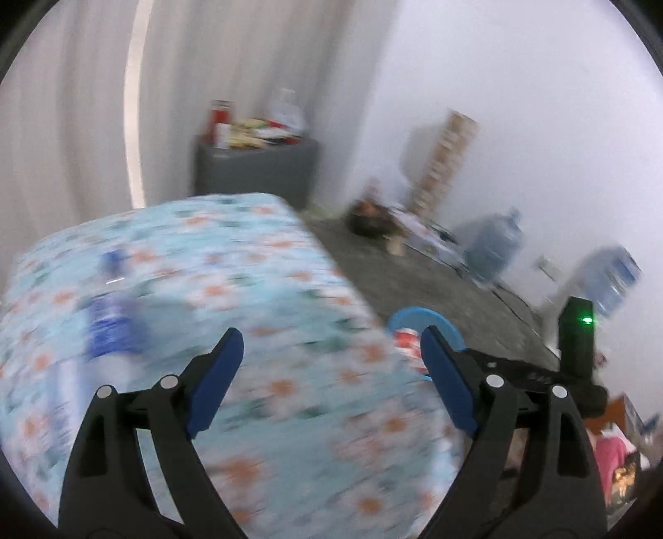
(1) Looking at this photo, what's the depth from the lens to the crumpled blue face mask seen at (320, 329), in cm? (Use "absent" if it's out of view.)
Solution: absent
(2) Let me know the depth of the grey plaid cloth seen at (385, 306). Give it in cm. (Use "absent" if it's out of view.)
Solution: absent
